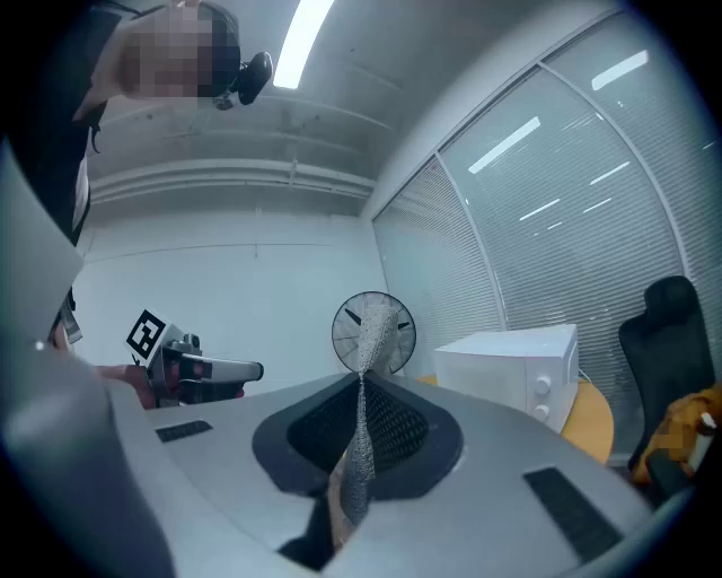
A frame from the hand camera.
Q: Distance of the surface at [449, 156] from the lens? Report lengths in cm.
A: About 103 cm from the camera.
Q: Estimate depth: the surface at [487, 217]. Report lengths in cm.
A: It's about 88 cm away.
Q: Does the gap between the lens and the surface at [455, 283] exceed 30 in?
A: Yes
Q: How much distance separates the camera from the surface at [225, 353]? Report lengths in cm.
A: The surface at [225, 353] sits about 124 cm away.
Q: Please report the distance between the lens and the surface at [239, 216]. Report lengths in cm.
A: The camera is 157 cm from the surface at [239, 216].
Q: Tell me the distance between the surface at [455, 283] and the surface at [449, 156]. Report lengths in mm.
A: That's roughly 988 mm.
